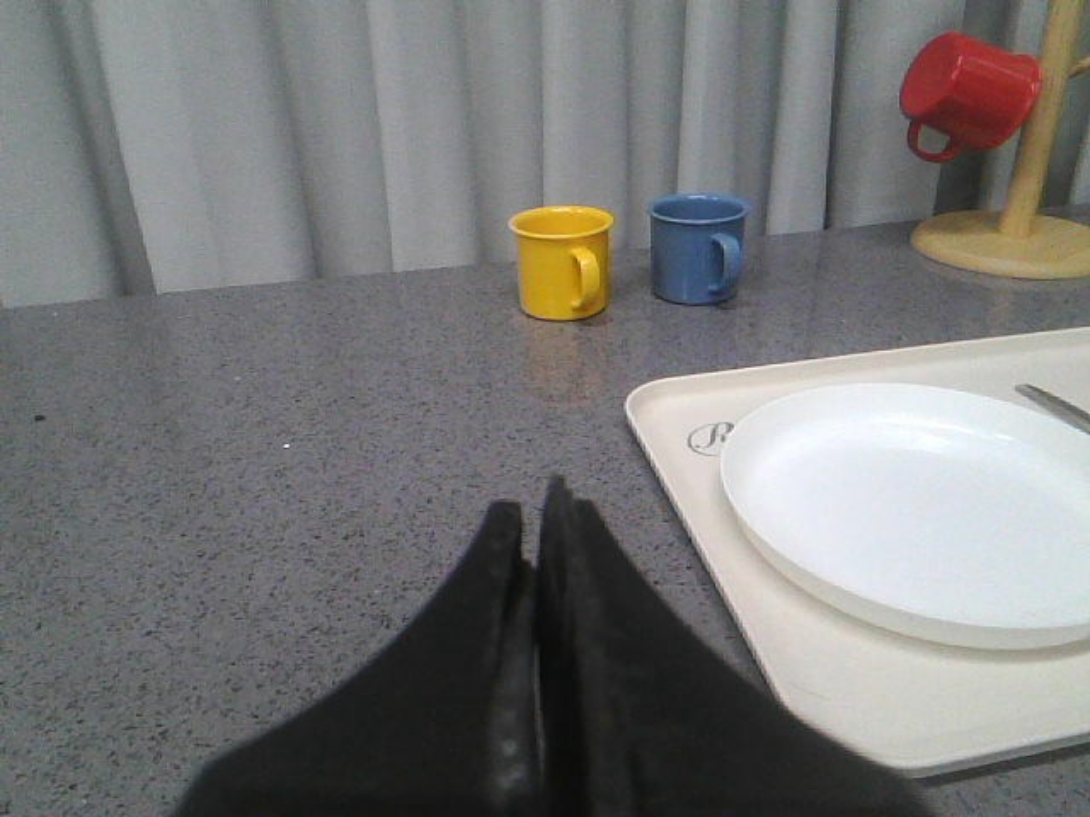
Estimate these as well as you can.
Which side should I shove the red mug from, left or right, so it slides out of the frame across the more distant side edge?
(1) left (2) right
2
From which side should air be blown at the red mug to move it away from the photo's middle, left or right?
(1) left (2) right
1
